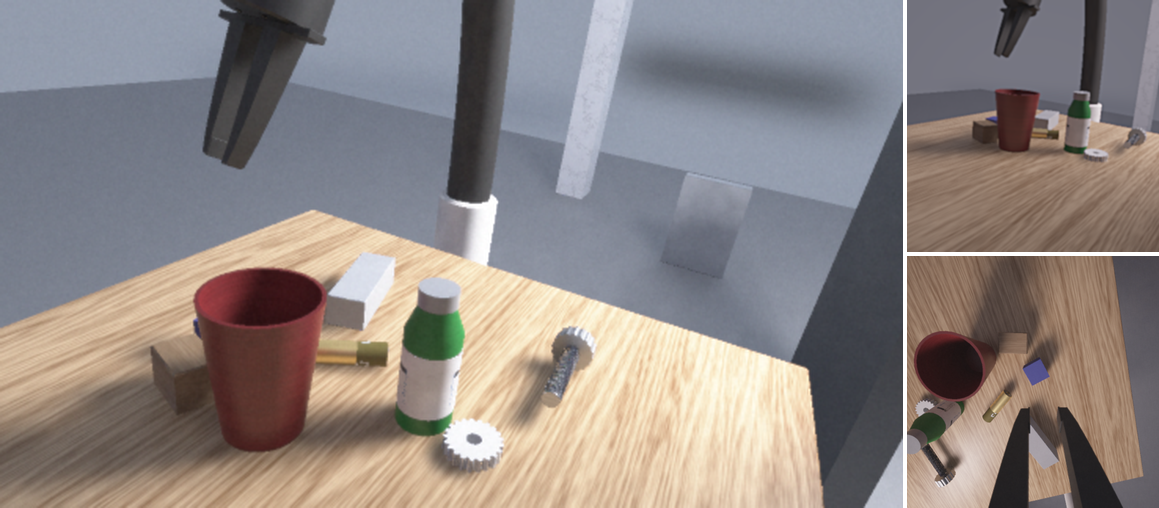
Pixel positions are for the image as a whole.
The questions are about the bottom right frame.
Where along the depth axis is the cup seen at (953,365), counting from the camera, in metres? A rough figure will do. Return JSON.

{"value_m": 0.23}

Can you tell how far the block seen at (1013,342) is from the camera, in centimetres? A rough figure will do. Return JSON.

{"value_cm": 23}

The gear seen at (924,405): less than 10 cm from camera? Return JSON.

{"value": false}

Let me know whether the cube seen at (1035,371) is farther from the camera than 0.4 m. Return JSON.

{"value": false}

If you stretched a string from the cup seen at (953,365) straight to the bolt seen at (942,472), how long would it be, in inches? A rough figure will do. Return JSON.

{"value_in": 10}

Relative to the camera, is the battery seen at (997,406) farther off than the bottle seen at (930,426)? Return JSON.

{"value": true}

